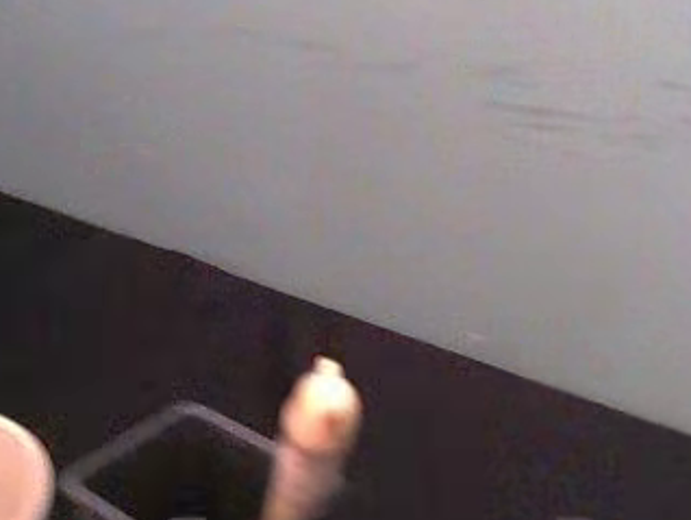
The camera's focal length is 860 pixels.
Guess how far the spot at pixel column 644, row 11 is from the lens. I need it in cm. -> Looks like 41.7 cm.
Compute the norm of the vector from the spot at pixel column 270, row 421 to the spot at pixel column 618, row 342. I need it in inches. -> The distance is about 7.9 in.
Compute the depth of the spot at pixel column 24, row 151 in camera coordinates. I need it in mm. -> Approximately 762 mm.
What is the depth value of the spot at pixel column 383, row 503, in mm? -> Looks like 416 mm.
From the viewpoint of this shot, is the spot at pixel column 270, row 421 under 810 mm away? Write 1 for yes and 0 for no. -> 1
